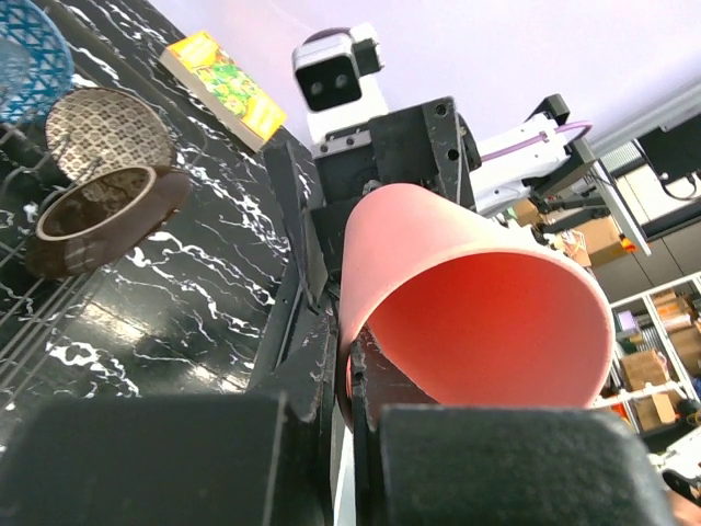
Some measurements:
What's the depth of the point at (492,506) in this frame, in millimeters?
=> 36
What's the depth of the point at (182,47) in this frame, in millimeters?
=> 666
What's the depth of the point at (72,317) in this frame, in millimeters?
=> 406
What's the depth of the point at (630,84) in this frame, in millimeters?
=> 735
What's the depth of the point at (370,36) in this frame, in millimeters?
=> 284
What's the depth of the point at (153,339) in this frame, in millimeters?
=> 455
